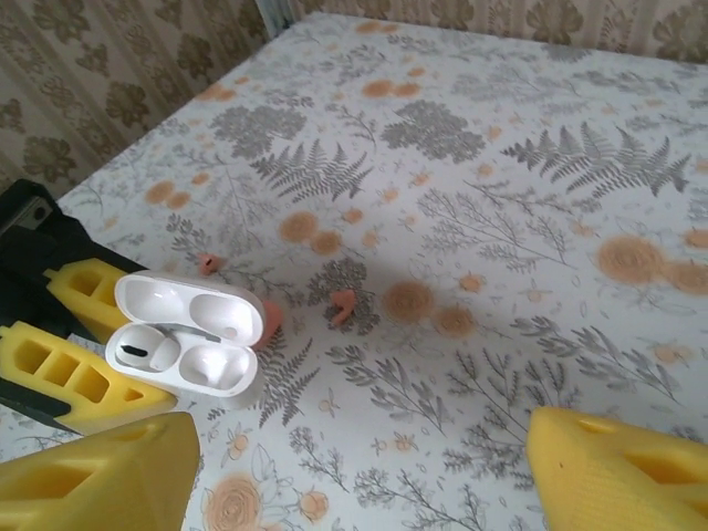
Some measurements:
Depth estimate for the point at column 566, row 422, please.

3 inches from the camera.

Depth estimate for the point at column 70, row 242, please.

7 inches from the camera.

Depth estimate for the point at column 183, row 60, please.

28 inches from the camera.

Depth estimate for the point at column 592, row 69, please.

19 inches from the camera.

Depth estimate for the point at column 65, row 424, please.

6 inches from the camera.

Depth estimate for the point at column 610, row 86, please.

18 inches from the camera.

